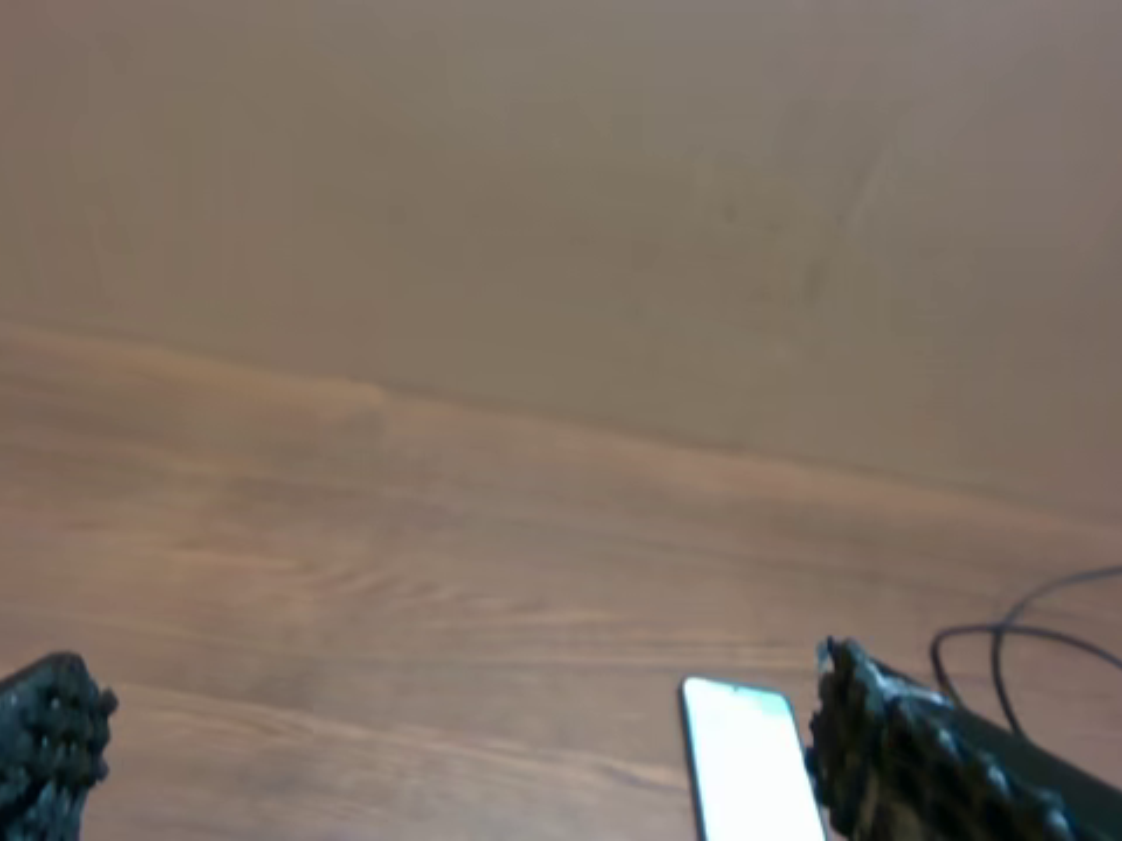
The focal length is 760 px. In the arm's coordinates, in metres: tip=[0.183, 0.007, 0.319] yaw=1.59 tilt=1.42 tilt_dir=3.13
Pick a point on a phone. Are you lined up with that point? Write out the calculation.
Phone: pixel (756, 797)
Where the gripper would land if lowered vertically: below the picture
Gap right in the picture ≈ 0.251 m
Gap up in the picture ≈ 0.189 m
Picture right, in the arm's axes = (cos(yaw), sin(yaw)) = (cos(1.59), sin(1.59)) = (-0.019, 1.000)
Picture up, in the arm's axes = (-sin(yaw), cos(yaw)) = (-1.000, -0.019)
Move = gap right × picture right + gap up × picture up = 0.251 × (-0.019, 1.000) + 0.189 × (-1.000, -0.019) = (-0.194, 0.247) m
New position = tip + move = (0.183, 0.007) + (-0.194, 0.247) = (-0.011, 0.254) m
Length of the move = √((-0.194)² + 0.247²) = 0.314 m
Lined up (within 0.02 m)? 0.314 ≥ 0.02, so no
